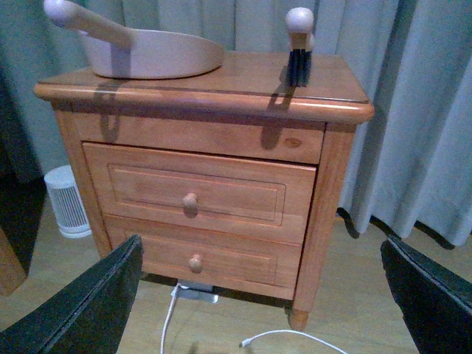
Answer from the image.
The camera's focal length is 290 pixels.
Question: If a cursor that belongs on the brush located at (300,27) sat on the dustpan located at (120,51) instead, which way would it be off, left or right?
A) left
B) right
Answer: A

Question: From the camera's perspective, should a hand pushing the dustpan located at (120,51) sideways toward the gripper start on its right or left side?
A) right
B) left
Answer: B

